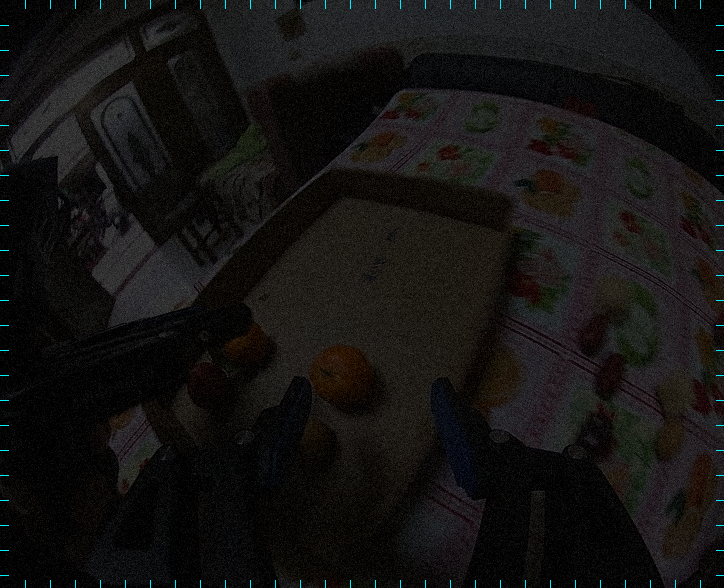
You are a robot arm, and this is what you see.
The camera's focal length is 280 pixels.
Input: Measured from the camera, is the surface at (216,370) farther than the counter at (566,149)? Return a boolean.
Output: false
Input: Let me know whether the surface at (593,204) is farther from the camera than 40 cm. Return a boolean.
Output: false
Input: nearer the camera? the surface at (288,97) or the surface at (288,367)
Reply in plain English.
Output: Between the surface at (288,367) and the surface at (288,97), the nearer to the camera turns out to be the surface at (288,367).
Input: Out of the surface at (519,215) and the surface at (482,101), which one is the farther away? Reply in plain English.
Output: Of the surface at (519,215) and the surface at (482,101), the more distant from the viewpoint is the surface at (482,101).
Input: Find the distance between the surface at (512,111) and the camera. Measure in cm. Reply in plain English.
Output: The surface at (512,111) is at a depth of 29.6 cm.
